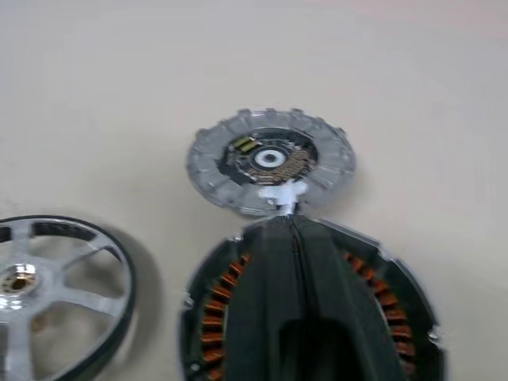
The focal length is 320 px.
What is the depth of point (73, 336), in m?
0.13
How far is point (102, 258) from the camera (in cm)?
15.4
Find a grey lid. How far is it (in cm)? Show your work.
Position in the image: (256, 150)
Edge pixels: (186, 162), (355, 162)
Span in pixels = 355 - 186 = 169 px
True span: about 8.9 cm
Distance = focal length * true span / span in pixels = 320 * 8.9 / 169 = 16.9 cm
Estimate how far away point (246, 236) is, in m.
0.13
